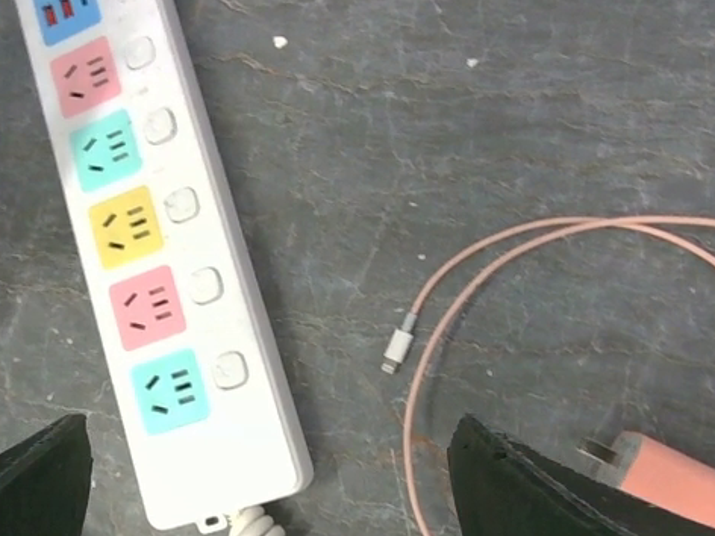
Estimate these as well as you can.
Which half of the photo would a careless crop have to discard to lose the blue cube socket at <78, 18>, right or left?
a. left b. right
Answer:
a
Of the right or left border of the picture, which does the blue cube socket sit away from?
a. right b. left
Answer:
a
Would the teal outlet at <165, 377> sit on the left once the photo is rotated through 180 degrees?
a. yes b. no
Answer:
b
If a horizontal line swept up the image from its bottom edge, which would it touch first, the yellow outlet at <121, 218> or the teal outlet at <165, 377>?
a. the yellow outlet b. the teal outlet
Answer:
b
